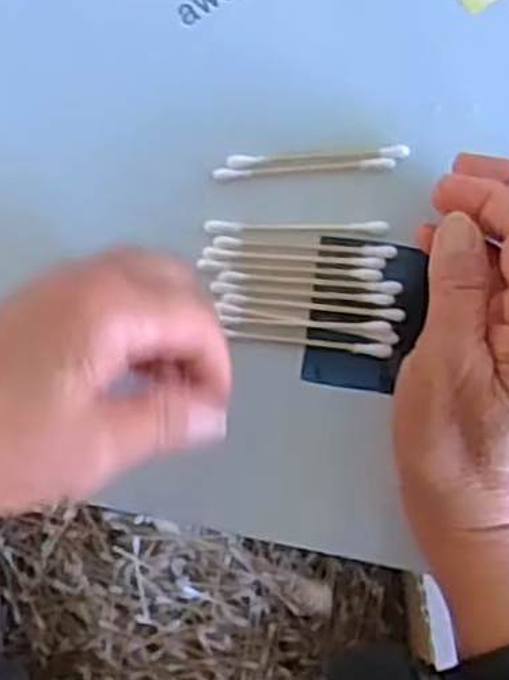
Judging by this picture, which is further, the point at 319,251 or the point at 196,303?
the point at 319,251

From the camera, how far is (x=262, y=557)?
0.733 meters

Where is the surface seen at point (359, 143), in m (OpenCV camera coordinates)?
(0.043, -0.081, 0.371)

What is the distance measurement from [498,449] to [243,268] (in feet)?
0.411

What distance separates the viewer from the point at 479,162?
1.129 ft

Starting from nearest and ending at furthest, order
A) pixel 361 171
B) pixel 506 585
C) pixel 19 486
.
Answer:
pixel 19 486 < pixel 506 585 < pixel 361 171

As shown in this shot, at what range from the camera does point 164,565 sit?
2.404 feet

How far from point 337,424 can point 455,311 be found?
8.0 centimetres

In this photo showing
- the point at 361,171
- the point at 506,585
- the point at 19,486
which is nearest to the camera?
the point at 19,486

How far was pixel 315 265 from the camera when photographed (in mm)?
371

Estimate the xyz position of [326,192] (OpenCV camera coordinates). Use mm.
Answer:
(30, -61, 371)

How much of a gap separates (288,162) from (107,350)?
13.4cm

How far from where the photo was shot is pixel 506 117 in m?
0.371

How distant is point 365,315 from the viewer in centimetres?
36.8

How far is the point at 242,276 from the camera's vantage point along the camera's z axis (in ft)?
1.212

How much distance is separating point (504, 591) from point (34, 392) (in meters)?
0.164

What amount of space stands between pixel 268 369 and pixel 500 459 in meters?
0.104

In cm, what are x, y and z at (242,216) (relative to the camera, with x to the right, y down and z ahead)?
(-0.5, -5.1, 37.1)

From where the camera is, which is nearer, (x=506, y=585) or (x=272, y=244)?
(x=506, y=585)

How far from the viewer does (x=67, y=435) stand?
0.893 ft

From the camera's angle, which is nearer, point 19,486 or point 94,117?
point 19,486

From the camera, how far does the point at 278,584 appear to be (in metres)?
0.735

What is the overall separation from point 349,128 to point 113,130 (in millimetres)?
98
